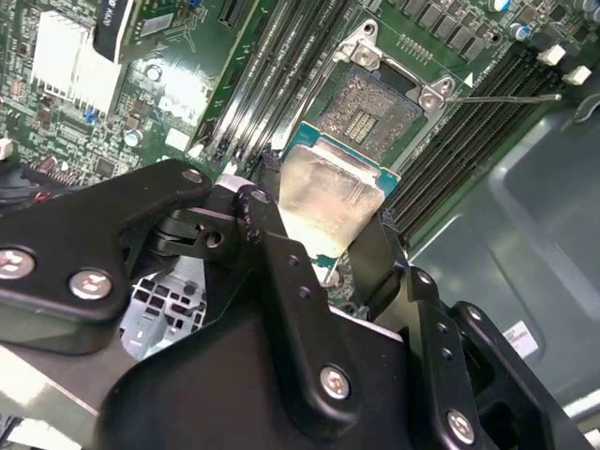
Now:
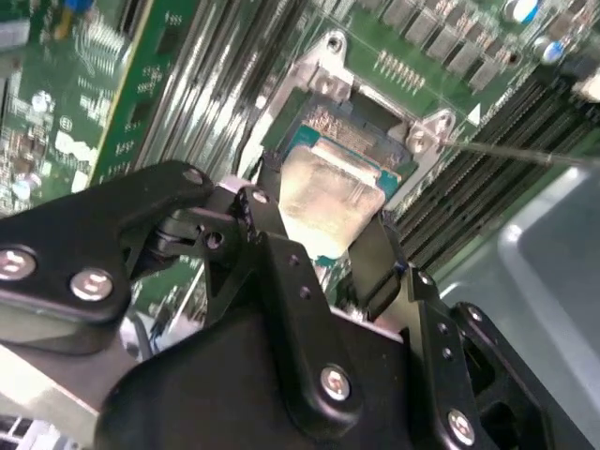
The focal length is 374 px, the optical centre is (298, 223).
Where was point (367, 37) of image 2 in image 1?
[392, 23]
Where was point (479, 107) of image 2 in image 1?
[472, 74]
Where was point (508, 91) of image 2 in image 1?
[492, 62]
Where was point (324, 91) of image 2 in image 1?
[361, 62]
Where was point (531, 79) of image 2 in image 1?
[508, 53]
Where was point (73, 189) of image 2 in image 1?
[166, 143]
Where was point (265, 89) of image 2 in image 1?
[318, 62]
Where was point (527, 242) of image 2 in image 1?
[512, 178]
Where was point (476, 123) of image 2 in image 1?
[470, 86]
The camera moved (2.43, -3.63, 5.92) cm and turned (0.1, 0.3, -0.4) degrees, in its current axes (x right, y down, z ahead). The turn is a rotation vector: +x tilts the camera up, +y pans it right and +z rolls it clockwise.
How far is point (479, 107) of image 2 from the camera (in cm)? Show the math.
Same point in image 1: (472, 74)
Lens distortion: small
Without the rotation = (472, 74) rotated by (-0.1, -0.3, 0.4) degrees = (471, 76)
Parallax in y = 76 − 107 = -31 px
Pixels from centre = 76 − 223 = -147 px
Depth = (focal length × move down − pixels from centre × move ahead) ÷ parallax = (374 × (-3.63) − (-147) × 5.92) ÷ (-31) = (-1357.62 − (-870.24)) ÷ (-31) = -487.38 ÷ (-31) = 15.7 cm
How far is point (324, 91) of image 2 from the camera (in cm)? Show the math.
Same point in image 1: (361, 62)
Lens distortion: small
Without the rotation = (361, 62) rotated by (-0.1, -0.3, 0.4) degrees = (360, 63)
Parallax in x = 360 − 324 = 36 px
Pixels from centre = 360 − 298 = 62 px
Depth = (focal length × move right − pixels from centre × move ahead) ÷ parallax = (374 × 2.43 − 62 × 5.92) ÷ 36 = (908.82 − 367.04) ÷ 36 = 541.78 ÷ 36 = 15.0 cm
